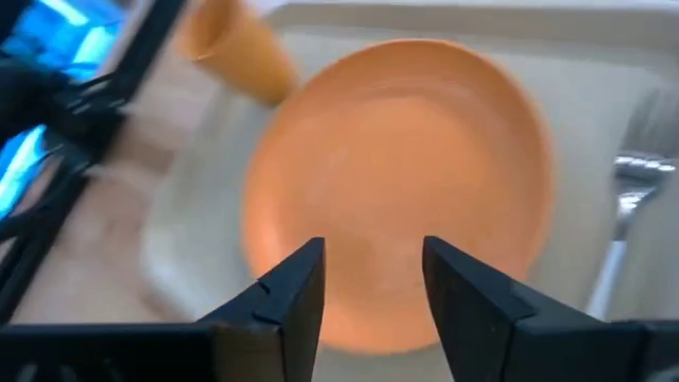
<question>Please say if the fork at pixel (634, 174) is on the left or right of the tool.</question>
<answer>It's right for the fork at pixel (634, 174).</answer>
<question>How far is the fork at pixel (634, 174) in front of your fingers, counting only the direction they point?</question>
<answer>Roughly 11.4 centimeters.</answer>
